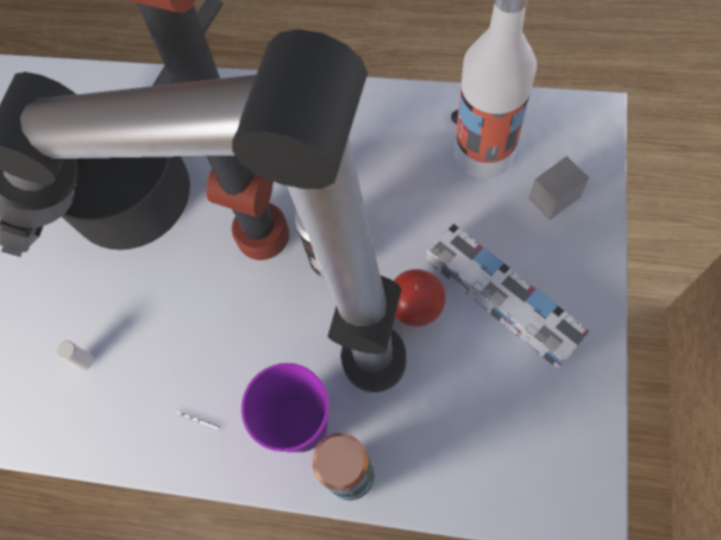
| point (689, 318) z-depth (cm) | 156.9 |
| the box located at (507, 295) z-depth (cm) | 84.9 |
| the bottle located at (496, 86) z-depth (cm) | 76.6 |
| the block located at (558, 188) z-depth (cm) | 87.7 |
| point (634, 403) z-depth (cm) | 165.4 |
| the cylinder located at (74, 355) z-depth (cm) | 84.2 |
